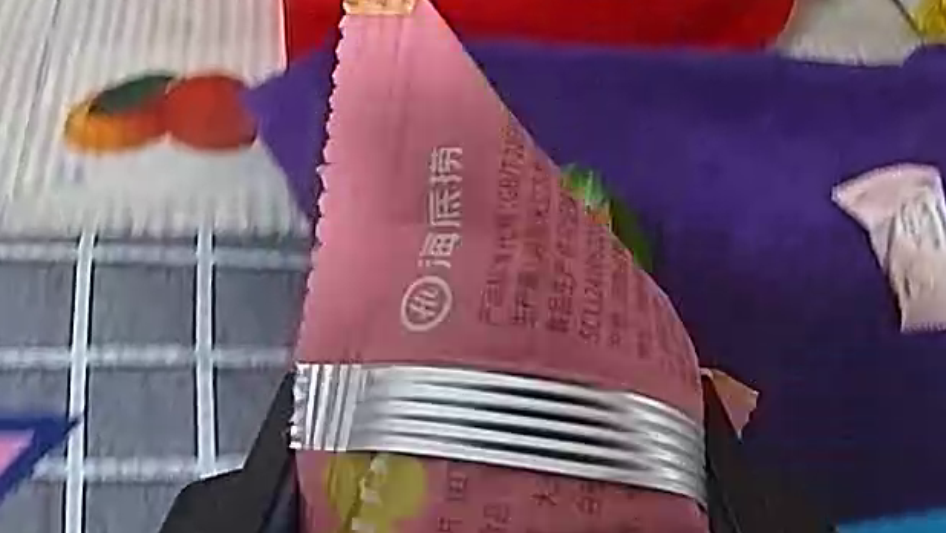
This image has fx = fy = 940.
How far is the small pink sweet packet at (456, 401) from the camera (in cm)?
9.5
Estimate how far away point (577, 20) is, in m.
0.39
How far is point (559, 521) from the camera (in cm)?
8.2
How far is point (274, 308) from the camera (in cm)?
30.9
